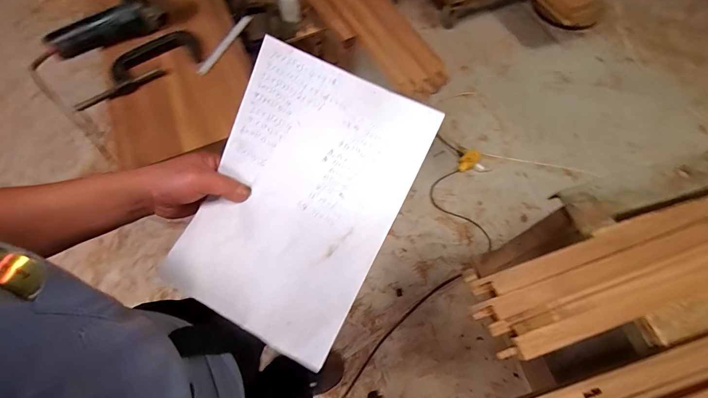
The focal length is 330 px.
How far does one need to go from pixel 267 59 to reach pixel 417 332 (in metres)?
1.174

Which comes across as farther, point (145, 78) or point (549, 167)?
point (549, 167)

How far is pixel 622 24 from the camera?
1.863 metres

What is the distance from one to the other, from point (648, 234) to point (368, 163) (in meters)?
0.584

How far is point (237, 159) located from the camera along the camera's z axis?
0.379 m

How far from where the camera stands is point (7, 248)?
24.4cm

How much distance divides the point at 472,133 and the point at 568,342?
47.35 inches

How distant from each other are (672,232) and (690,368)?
230mm

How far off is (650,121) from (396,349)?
1638 millimetres

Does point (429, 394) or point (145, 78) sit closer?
point (145, 78)

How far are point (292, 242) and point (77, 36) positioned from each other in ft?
2.378

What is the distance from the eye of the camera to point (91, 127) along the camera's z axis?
4.699 feet

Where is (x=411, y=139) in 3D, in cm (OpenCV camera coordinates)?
(6.1, -6.3, 34.7)

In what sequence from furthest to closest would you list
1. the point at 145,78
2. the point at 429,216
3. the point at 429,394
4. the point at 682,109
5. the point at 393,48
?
the point at 682,109 > the point at 429,216 > the point at 429,394 > the point at 393,48 > the point at 145,78

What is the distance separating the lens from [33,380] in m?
0.189

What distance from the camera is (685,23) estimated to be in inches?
74.01

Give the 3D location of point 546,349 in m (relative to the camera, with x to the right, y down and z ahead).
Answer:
(0.308, 0.241, 0.524)

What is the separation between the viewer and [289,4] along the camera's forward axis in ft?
2.814

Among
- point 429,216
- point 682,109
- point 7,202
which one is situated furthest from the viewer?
point 682,109

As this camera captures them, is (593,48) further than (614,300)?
Yes

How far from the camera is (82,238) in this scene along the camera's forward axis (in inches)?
14.22

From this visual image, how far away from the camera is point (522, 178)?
4.908ft

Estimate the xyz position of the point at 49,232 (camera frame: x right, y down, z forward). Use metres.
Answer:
(-0.313, 0.034, 0.338)
